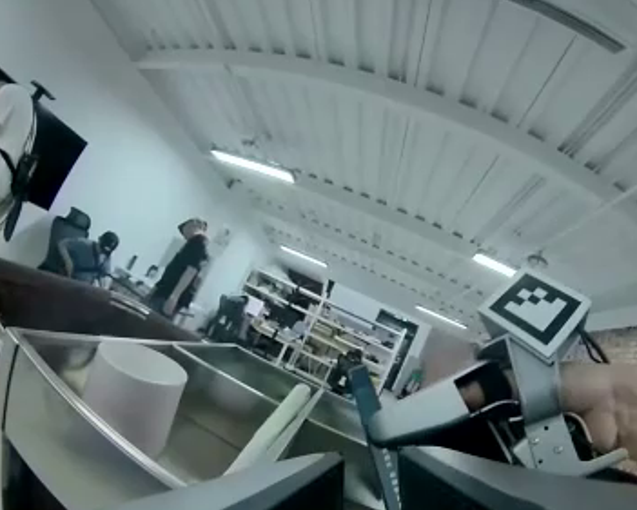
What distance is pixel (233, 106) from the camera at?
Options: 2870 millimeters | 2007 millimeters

2870 millimeters

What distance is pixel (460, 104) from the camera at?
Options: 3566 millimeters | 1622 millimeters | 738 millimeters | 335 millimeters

1622 millimeters

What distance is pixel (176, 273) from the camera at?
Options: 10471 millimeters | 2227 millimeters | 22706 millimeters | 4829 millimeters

2227 millimeters

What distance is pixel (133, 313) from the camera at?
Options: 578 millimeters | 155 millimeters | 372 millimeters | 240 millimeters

578 millimeters

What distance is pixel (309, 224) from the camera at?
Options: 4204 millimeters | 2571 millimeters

4204 millimeters

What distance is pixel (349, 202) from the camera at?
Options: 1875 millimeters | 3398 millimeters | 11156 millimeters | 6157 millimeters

3398 millimeters

